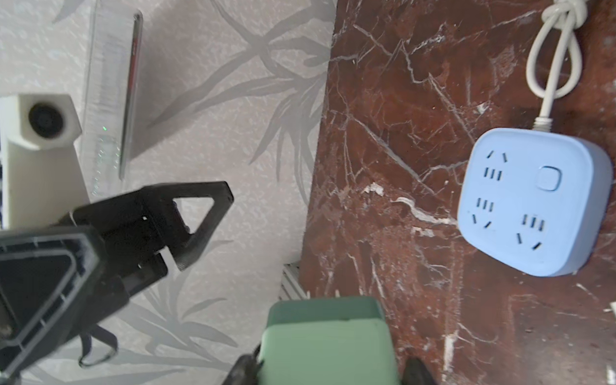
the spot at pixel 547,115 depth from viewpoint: 0.242 meters
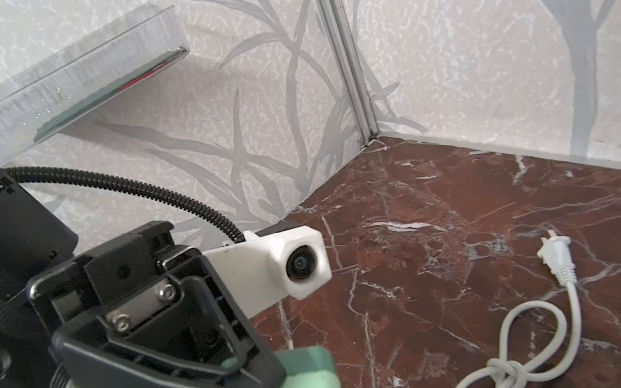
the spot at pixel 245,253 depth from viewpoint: 0.184 meters
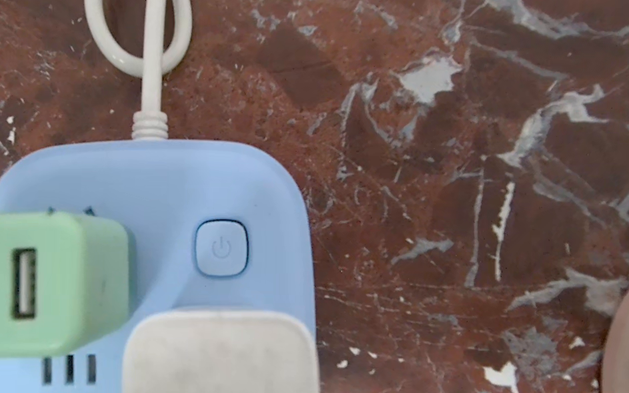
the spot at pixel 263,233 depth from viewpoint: 0.130 meters
